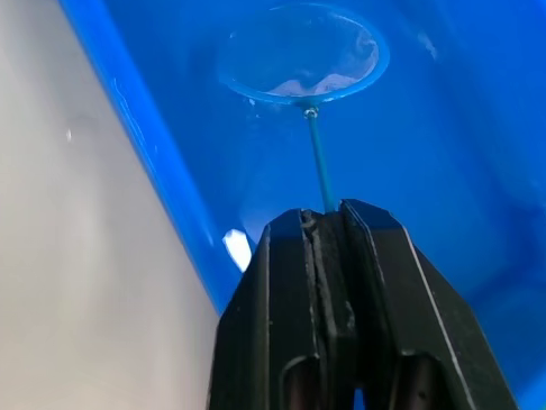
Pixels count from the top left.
**Tell me the distance from the viewpoint to the point at [163, 145].**
Estimated at 12.1 centimeters.

**I'm wondering how far the point at [335, 354] is from the point at [366, 211].**
Somewhere around 3.0 centimeters.

**Of the point at [118, 322] and the point at [366, 211], which one is farther from the camera?**
It would be the point at [118, 322].

**Which one is farther, camera-wise: the point at [200, 62] or the point at [335, 354]?**
My answer is the point at [200, 62].

**Find the depth of the point at [334, 251].**
The depth is 7.6 centimeters.

**please estimate depth for the point at [69, 327]**
I'd say 15.9 centimeters.

**Q: distance between the point at [118, 322] and the point at [163, 145]?**
That's roughly 7.8 centimeters.

